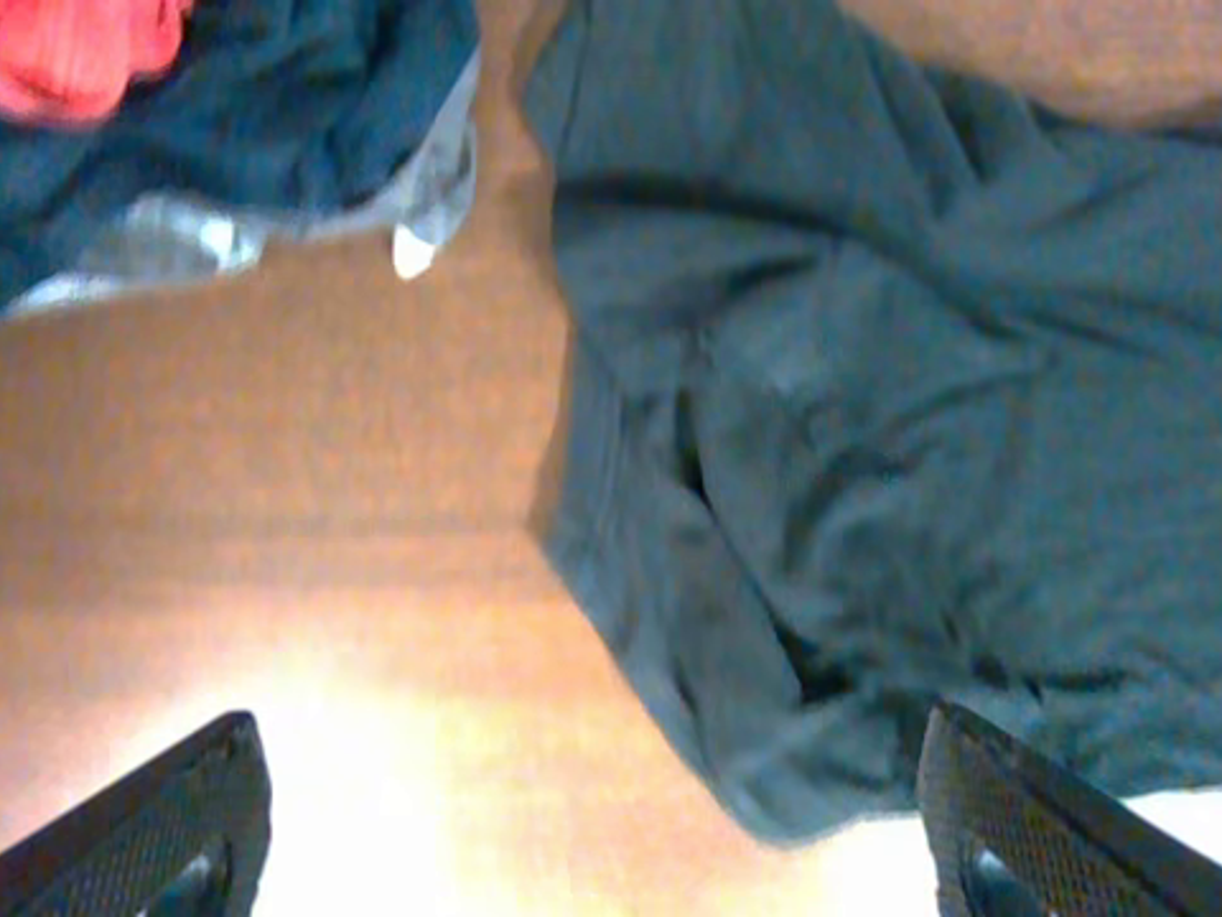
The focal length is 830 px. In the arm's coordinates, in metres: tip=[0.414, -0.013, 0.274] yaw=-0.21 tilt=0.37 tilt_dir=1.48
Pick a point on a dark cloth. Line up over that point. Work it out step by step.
Dark cloth: at (991, 469)
Going straight down, the gripper lands at: (627, 477)
Error right in the picture ≈ 0.164 m
Error up in the picture ≈ 0.005 m
Picture right, in the arm's axes = (cos(yaw), sin(yaw)) = (cos(-0.21), sin(-0.21)) = (0.978, -0.208)
Picture up, in the arm's axes = (-sin(yaw), cos(yaw)) = (0.208, 0.978)
Move = error right · picture right + error up · picture up = 0.164 · (0.978, -0.208) + 0.005 · (0.208, 0.978) = (0.161, -0.029) m
Goal = tip + move = (0.414, -0.013) + (0.161, -0.029) = (0.575, -0.042) m
Length of the move = √(0.161² + (-0.029)²) = 0.164 m
Lined up before moving (within 0.02 m)? 0.164 ≥ 0.02, so no
